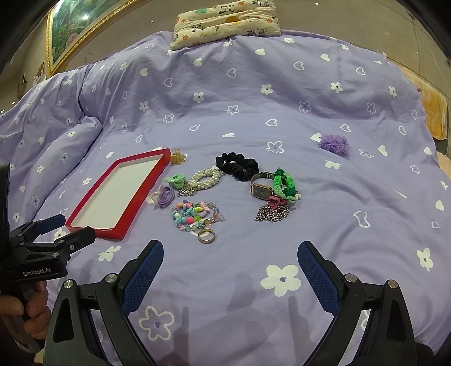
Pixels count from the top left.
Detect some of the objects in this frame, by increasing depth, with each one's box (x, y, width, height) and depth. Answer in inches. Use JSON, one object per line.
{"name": "silver chain", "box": [254, 204, 35, 18], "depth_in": 10.0}
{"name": "colorful bead bracelet", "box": [171, 200, 54, 32], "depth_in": 10.7}
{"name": "wristwatch", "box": [250, 172, 25, 28], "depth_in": 11.0}
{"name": "green hair tie", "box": [273, 168, 23, 36], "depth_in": 11.2}
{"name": "purple hair tie", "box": [156, 184, 19, 25], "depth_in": 12.5}
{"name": "pearl bracelet", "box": [178, 166, 43, 30], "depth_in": 12.7}
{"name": "green hair tie", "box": [164, 175, 21, 14], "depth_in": 12.8}
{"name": "purple pom-pom", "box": [318, 135, 31, 22], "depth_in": 12.8}
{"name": "black scrunchie", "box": [216, 152, 43, 30], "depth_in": 13.0}
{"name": "yellow hair clip", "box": [170, 149, 16, 16], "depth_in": 16.7}

